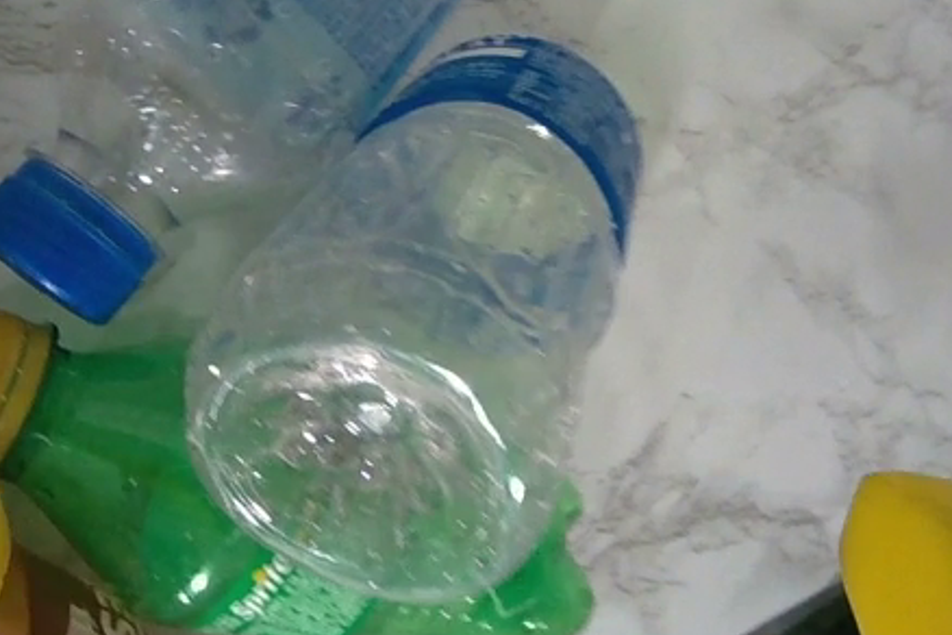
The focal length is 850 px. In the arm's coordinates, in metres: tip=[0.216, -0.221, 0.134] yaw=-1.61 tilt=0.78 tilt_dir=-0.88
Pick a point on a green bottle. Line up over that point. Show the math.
Green bottle: at (81, 433)
Spot straight below the gripper: (272, 439)
Offset right in the image: about -0.016 m
Offset up in the image: about -0.007 m
Image right, in the arm's axes = (cos(yaw), sin(yaw)) = (cos(-1.61), sin(-1.61)) = (-0.039, -0.999)
Image up, in the arm's axes = (-sin(yaw), cos(yaw)) = (0.999, -0.039)
Move = offset right * image right + offset up * image up = -0.016 * (-0.039, -0.999) + (-0.007) * (0.999, -0.039) = (-0.006, 0.016) m
Target = tip + move = (0.216, -0.221) + (-0.006, 0.016) = (0.210, -0.205) m
Distance to move = sqrt((-0.006)^2 + 0.016^2) = 0.017 m
Lined up to begin with (within 0.02 m)? 0.017 < 0.02, so yes
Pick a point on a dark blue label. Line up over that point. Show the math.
Dark blue label: at (535, 77)
Spot straight below the gripper: (272, 439)
Offset right in the image: about 0.071 m
Offset up in the image: about 0.063 m
Image right, in the arm's axes = (cos(yaw), sin(yaw)) = (cos(-1.61), sin(-1.61)) = (-0.039, -0.999)
Image up, in the arm's axes = (-sin(yaw), cos(yaw)) = (0.999, -0.039)
Move = offset right * image right + offset up * image up = 0.071 * (-0.039, -0.999) + 0.063 * (0.999, -0.039) = (0.060, -0.073) m
Target = tip + move = (0.216, -0.221) + (0.060, -0.073) = (0.276, -0.294) m
Distance to move = sqrt(0.060^2 + (-0.073)^2) = 0.094 m
Lined up to begin with (within 0.02 m)? 0.094 >= 0.02, so no
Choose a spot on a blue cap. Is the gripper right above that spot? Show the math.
Blue cap: at (48, 227)
Spot straight below the gripper: (272, 439)
Offset right in the image: about -0.020 m
Offset up in the image: about 0.030 m
Image right, in the arm's axes = (cos(yaw), sin(yaw)) = (cos(-1.61), sin(-1.61)) = (-0.039, -0.999)
Image up, in the arm's axes = (-sin(yaw), cos(yaw)) = (0.999, -0.039)
Move = offset right * image right + offset up * image up = -0.020 * (-0.039, -0.999) + 0.030 * (0.999, -0.039) = (0.031, 0.019) m
Target = tip + move = (0.216, -0.221) + (0.031, 0.019) = (0.247, -0.202) m
Distance to move = sqrt(0.031^2 + 0.019^2) = 0.036 m
Lined up (within 0.02 m)? 0.036 >= 0.02, so no
